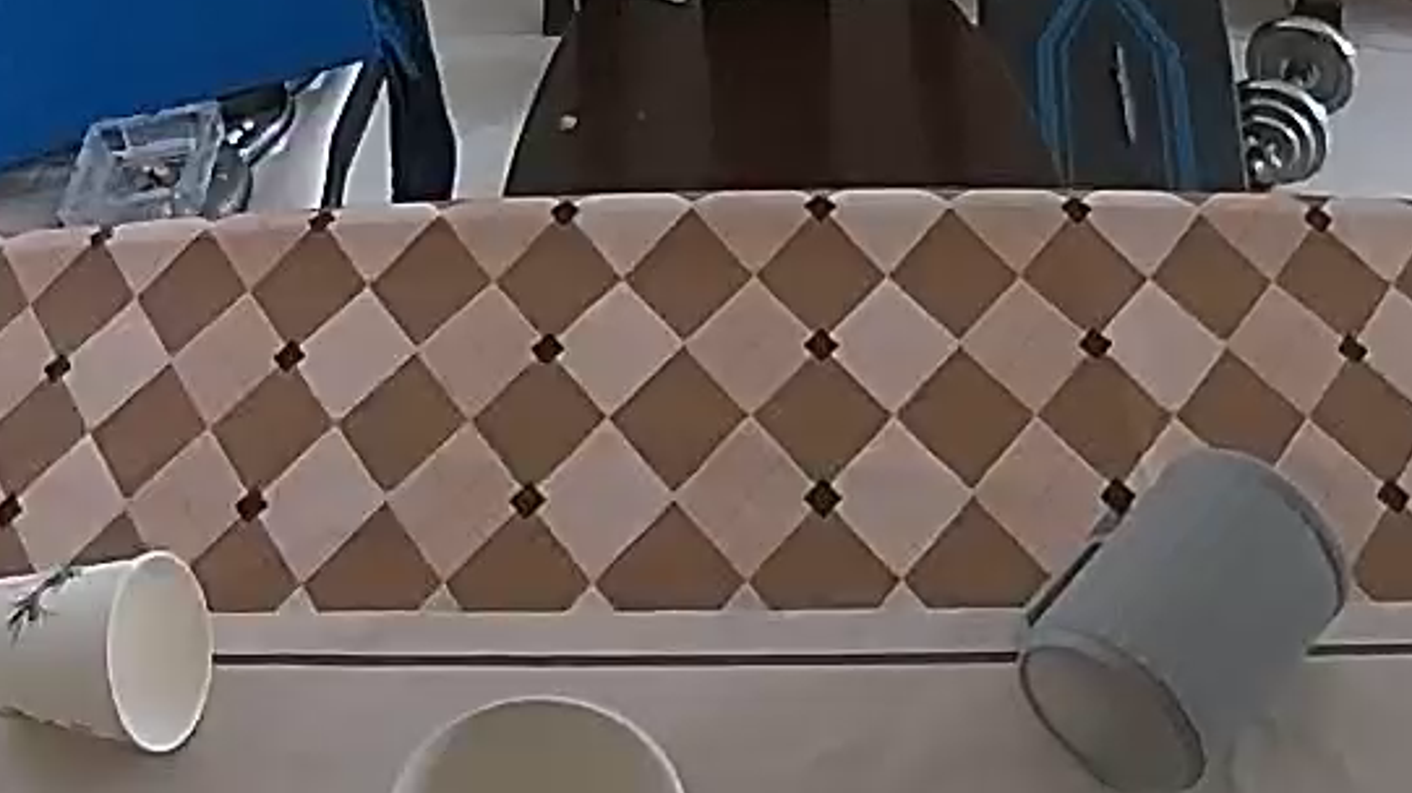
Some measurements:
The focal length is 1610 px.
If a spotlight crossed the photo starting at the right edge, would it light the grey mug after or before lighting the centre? before
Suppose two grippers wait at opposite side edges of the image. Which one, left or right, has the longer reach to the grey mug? left
